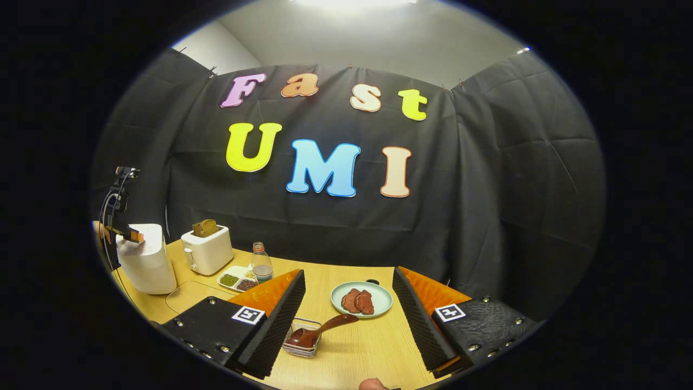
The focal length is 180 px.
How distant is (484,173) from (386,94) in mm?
772

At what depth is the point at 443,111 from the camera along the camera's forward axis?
892mm

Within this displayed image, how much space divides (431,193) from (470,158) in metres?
0.340

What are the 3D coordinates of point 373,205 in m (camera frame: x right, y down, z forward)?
(0.124, 0.045, 0.856)

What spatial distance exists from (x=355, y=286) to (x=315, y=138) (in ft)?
2.587

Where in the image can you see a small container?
[303, 346]

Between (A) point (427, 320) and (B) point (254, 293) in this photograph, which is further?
(B) point (254, 293)

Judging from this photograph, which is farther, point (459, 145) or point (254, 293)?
point (459, 145)

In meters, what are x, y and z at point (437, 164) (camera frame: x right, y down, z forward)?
(0.494, -0.208, 0.866)

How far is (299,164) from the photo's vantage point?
33.14 inches

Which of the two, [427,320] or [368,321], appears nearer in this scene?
[427,320]

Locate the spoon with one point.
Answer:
(319, 331)

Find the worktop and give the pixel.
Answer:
[373,346]

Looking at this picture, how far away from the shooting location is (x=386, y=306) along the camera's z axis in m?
0.417

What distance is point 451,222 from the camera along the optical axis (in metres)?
0.832

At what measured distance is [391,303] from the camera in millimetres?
424

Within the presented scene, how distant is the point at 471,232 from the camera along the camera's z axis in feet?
2.257

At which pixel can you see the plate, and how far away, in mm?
(361,298), 452 mm

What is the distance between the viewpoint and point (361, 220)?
85.1cm

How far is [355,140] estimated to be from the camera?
0.865m

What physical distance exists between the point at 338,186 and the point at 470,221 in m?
0.707
